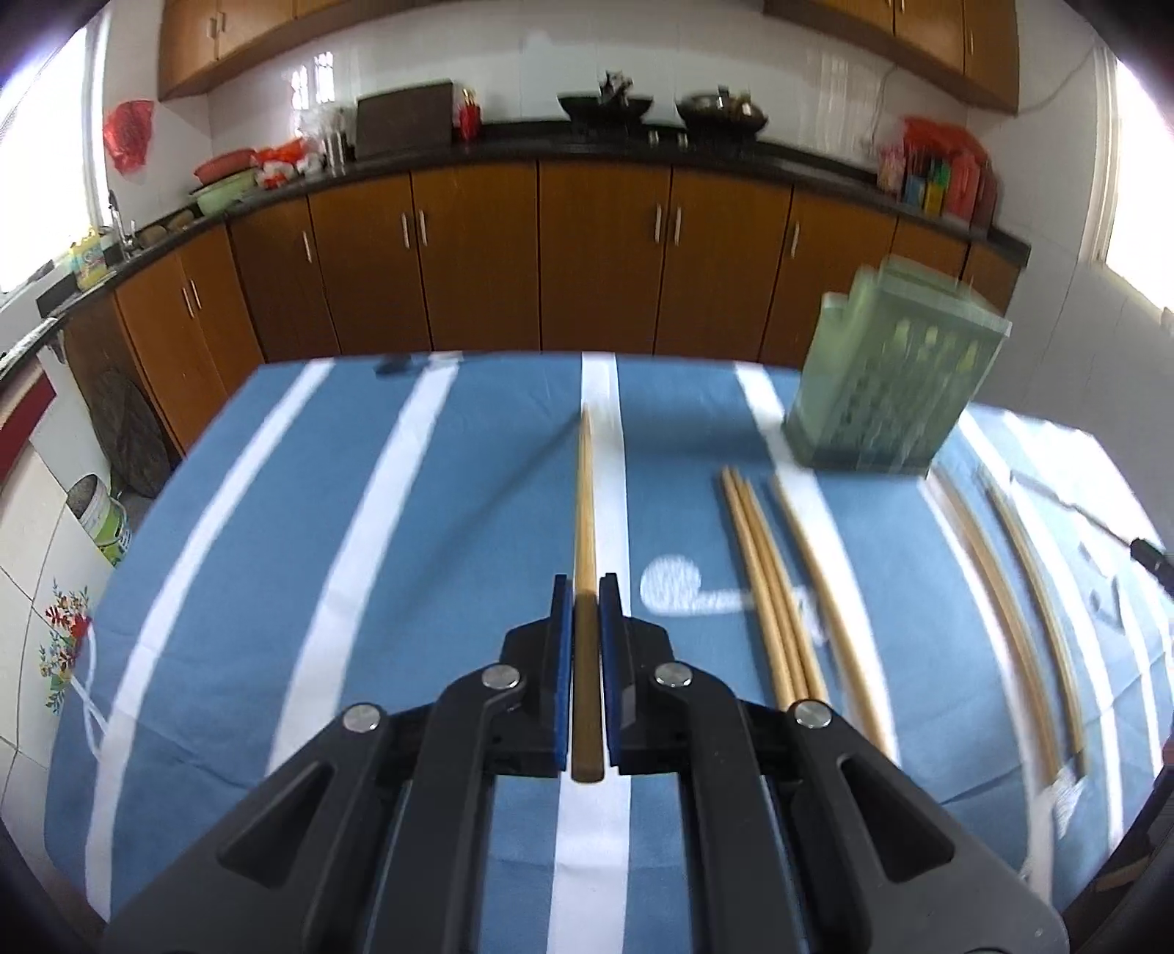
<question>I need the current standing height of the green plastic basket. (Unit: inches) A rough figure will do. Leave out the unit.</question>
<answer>6</answer>
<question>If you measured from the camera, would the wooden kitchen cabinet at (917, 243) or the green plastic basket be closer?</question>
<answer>green plastic basket</answer>
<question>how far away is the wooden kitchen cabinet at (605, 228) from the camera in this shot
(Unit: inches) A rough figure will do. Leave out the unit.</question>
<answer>47</answer>
